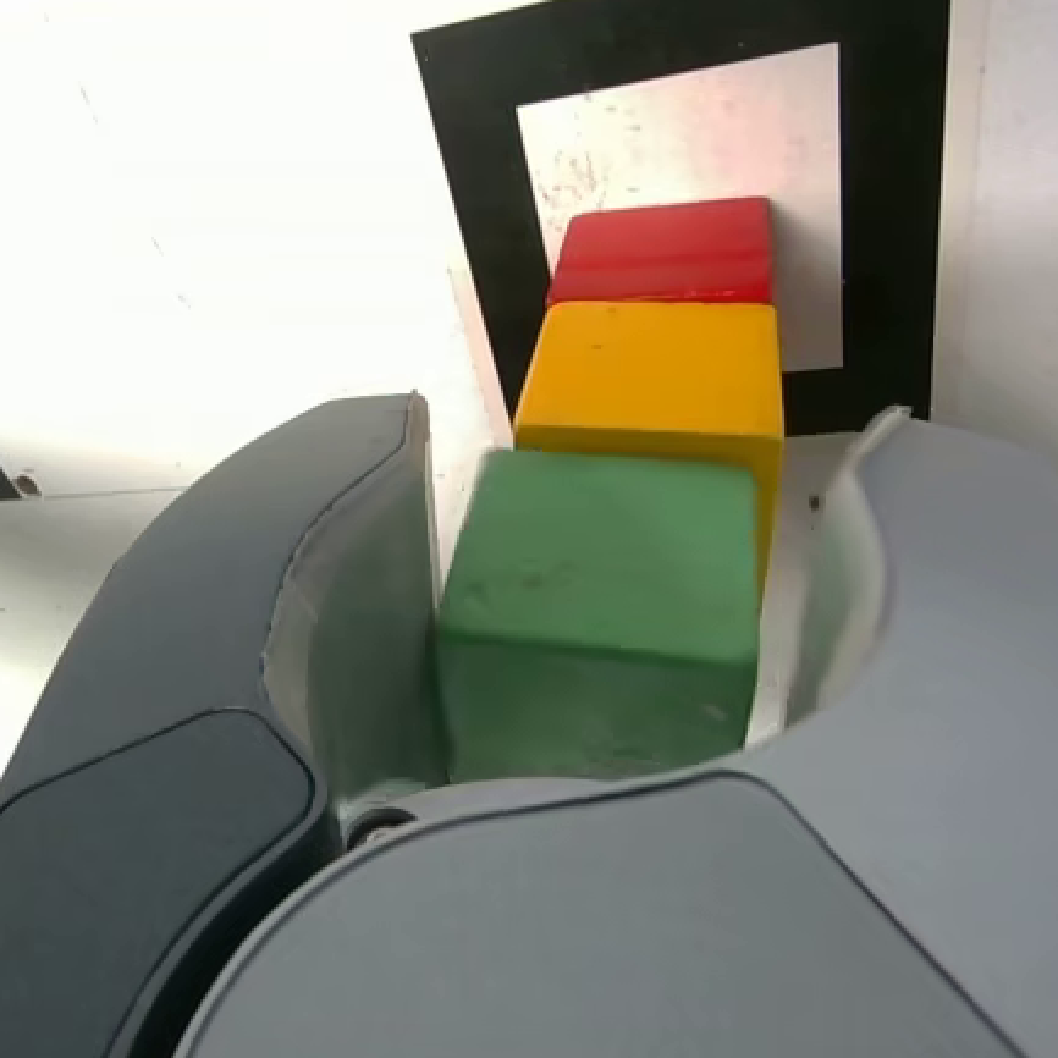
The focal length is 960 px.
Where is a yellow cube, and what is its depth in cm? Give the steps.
Position in the image: (629, 379)
Edge pixels: (519, 412), (784, 443)
Size in pixels = sqrt((784 - 519)^2 + (443 - 412)^2) = 267 px
True size ≈ 3.9 cm
Depth = focal length * true size / size in pixels = 960 * 3.9 / 267 = 14.0 cm
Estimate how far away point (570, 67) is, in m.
0.188
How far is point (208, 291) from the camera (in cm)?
24.3
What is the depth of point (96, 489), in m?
0.302
